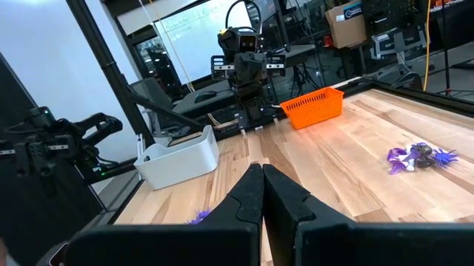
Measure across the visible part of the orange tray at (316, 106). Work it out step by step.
Physical size ~ 14.5 cm
Edge pixels: (287, 116), (342, 98)
Apparent size = sqrt((342 - 287)**2 + (116 - 98)**2) = 58 px
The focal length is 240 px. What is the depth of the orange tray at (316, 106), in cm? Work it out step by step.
Depth = focal length * physical size / apparent size = 240 * 14.5 / 58 = 60.0 cm
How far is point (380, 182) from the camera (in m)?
0.35
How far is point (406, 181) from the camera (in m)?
0.34
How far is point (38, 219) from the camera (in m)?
1.96
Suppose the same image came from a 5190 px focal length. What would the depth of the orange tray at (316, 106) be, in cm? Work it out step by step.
Depth = focal length * physical size / apparent size = 5190 * 14.5 / 58 = 1297.5 cm
